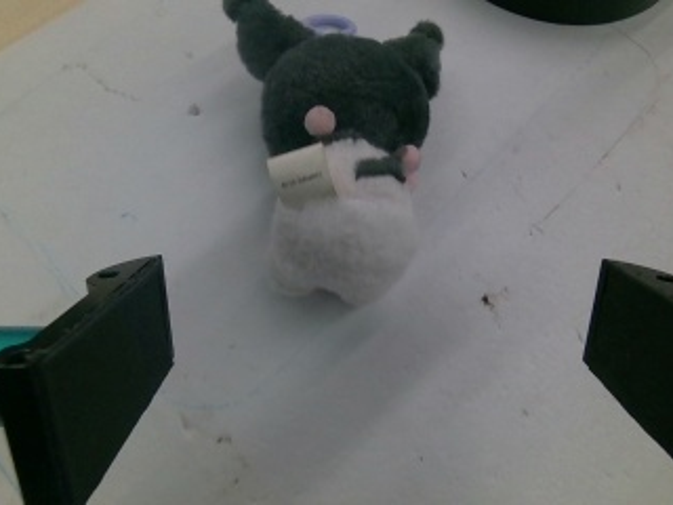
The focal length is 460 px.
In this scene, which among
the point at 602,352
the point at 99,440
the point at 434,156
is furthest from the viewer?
the point at 434,156

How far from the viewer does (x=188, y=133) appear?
208 millimetres

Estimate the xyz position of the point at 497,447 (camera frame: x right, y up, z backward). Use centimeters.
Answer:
(5.9, -7.1, -16.7)

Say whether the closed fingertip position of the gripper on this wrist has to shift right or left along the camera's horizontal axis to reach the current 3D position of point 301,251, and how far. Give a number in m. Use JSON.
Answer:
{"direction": "left", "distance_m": 0.019}

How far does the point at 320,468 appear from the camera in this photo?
0.533 ft

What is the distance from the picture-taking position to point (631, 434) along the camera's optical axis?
17.0 cm

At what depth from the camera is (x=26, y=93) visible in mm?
213

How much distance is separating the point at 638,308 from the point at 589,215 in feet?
0.430

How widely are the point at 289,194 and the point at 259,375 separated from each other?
74mm

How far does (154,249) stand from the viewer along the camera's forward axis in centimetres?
18.8

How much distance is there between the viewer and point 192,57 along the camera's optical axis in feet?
0.732

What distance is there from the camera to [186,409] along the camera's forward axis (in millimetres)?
167

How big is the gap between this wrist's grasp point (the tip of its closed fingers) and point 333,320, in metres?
0.071

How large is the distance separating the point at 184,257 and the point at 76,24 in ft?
0.467

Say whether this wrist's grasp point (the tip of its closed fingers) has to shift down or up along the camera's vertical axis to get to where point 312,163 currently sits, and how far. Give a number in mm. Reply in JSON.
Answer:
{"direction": "up", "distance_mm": 34}

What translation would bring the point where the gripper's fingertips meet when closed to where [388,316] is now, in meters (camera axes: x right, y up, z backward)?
(0.012, -0.018, -0.069)

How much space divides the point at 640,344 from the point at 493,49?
0.627 feet

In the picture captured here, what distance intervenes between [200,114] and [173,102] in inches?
0.60

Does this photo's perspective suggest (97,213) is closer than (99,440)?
No

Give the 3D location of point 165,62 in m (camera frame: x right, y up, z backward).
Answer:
(-0.084, 0.093, -0.222)

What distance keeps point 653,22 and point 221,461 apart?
299 millimetres

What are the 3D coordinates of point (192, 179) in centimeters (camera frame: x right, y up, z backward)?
(-6.3, 3.2, -20.0)

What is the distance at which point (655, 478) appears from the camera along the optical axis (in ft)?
0.542

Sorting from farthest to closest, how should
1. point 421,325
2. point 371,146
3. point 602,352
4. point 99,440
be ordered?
point 421,325, point 371,146, point 602,352, point 99,440

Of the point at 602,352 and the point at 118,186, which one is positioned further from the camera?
the point at 118,186

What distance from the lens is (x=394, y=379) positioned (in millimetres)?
174

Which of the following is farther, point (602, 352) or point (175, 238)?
point (175, 238)
